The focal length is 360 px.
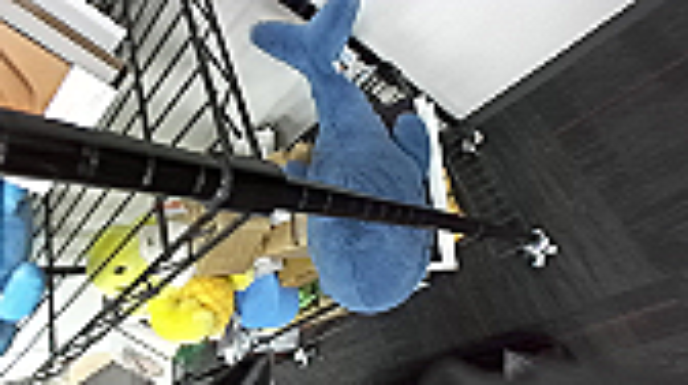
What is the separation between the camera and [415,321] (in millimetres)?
1162

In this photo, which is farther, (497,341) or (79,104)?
(497,341)

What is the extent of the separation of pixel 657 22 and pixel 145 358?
1.44 m

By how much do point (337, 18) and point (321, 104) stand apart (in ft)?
0.37

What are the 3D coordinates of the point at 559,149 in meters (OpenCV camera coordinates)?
(0.621, -0.127, 0.982)

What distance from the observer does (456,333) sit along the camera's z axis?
1.08 metres

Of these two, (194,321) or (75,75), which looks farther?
(194,321)

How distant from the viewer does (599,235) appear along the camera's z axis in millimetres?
903

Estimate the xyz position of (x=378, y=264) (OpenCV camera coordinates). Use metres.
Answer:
(0.050, 0.077, 0.402)

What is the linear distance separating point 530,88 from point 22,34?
111.8 cm

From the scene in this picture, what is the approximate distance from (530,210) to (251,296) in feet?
2.59

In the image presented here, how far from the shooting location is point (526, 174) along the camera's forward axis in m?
1.02

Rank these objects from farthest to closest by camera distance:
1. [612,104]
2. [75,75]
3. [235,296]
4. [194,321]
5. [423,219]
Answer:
[612,104] > [235,296] > [194,321] > [423,219] > [75,75]

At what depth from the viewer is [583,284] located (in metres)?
0.91

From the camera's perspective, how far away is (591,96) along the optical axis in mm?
951

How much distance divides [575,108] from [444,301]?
0.67 metres

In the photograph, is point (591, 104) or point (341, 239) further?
point (591, 104)

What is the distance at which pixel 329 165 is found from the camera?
459 mm

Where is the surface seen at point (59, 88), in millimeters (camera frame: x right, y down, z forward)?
(-236, -93, 305)

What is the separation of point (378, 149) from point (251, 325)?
1.477 feet

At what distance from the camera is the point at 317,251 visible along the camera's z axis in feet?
1.42

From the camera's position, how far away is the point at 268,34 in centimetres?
49.3

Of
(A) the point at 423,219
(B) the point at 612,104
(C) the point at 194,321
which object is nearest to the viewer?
(A) the point at 423,219
